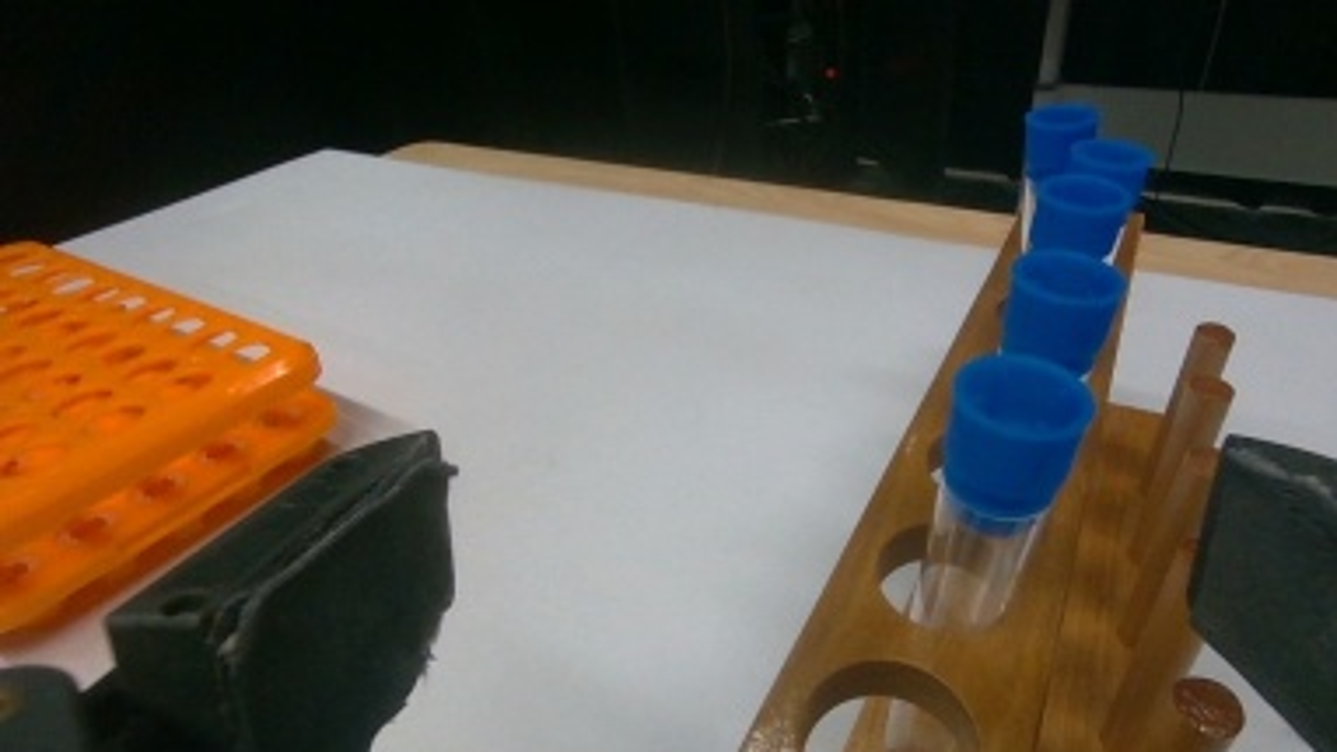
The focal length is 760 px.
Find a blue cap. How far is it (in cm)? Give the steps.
Position in the image: (1069, 288)
Edges: (1008, 292), (1111, 324)
Apparent span = √((1111 - 1008)² + (324 - 292)²) = 108 px
Actual span ≈ 1.5 cm
Distance from the camera = focal length × actual span / apparent span = 760 × 1.5 / 108 = 10.6 cm
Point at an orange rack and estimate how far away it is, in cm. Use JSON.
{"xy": [166, 410], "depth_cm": 24.5}
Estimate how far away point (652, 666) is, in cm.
21.1
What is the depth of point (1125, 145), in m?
0.158
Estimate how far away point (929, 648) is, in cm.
11.0
